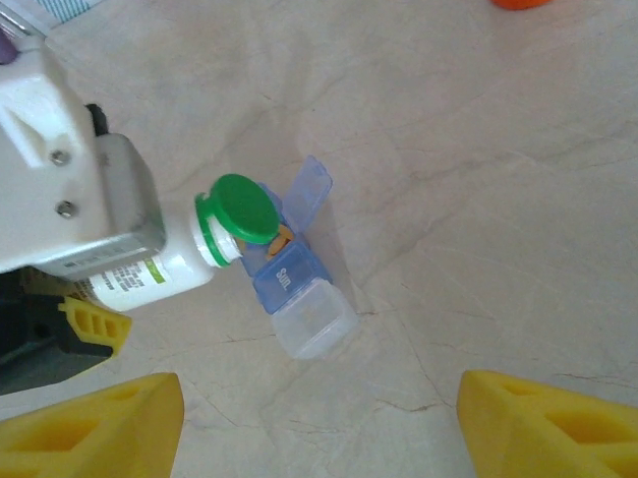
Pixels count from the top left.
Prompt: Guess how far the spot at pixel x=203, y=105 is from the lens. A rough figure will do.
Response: About 37cm

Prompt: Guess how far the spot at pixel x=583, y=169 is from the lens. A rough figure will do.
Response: About 19cm

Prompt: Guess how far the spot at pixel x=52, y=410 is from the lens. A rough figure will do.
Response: About 7cm

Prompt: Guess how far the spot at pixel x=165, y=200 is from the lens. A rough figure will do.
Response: About 34cm

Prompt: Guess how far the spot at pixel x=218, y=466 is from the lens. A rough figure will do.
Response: About 23cm

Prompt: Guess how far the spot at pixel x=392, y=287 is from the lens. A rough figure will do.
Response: About 22cm

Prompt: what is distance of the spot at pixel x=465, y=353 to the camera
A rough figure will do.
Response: About 19cm

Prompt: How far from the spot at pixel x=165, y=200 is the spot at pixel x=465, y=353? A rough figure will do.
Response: About 27cm

